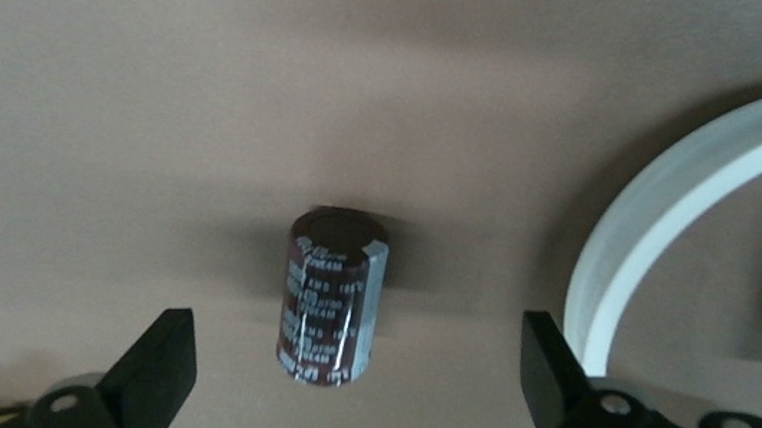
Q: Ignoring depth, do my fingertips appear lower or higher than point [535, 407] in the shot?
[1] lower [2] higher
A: [2]
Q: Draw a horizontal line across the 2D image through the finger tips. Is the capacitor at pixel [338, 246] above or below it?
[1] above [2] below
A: [1]
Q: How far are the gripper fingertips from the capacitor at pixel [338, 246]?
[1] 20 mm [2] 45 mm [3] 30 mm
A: [3]
